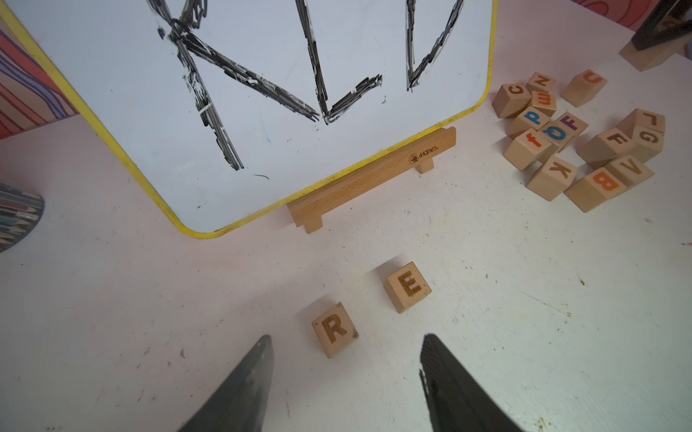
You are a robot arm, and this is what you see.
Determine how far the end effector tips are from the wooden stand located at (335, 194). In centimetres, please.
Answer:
15 centimetres
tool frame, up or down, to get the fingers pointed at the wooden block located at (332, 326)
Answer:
down
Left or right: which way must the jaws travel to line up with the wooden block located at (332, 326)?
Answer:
left
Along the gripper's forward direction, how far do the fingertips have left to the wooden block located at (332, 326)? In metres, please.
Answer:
0.07 metres
